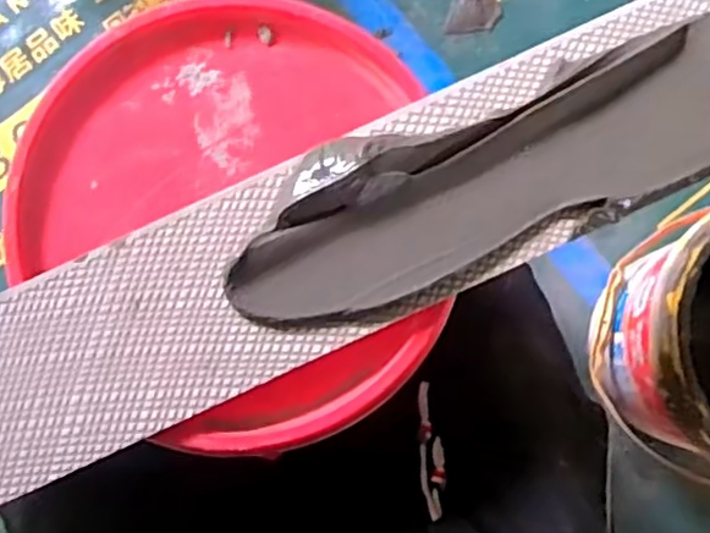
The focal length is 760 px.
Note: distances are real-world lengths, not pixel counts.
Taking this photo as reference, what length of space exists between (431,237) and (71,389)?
0.821 feet

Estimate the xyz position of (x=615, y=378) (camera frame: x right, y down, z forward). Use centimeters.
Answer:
(25.2, 11.1, 77.4)

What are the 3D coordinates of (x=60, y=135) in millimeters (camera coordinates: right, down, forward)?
(-204, -91, 505)

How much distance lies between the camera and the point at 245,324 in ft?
1.565

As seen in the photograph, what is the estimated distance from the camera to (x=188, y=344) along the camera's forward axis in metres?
0.476

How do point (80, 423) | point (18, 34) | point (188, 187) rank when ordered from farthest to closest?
point (18, 34), point (188, 187), point (80, 423)

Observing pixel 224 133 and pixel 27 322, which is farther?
pixel 224 133

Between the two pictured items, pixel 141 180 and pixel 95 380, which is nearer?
pixel 95 380

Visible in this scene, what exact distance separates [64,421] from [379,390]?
8.06 inches

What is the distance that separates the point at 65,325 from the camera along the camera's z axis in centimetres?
47.2

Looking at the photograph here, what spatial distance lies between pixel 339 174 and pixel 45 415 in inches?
9.53

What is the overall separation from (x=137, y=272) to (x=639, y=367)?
0.471 meters

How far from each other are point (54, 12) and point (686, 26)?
0.678 m

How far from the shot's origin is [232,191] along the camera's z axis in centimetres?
49.1

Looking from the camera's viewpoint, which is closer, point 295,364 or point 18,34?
point 295,364

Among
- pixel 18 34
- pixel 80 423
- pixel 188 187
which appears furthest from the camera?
pixel 18 34

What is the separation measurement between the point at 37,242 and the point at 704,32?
18.04 inches

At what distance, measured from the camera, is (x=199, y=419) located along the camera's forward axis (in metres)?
0.471

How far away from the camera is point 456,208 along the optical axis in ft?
1.612

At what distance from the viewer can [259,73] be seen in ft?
1.736

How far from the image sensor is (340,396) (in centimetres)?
49.5

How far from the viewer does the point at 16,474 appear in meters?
0.457

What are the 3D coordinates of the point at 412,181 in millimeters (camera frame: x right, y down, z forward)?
(35, -53, 488)
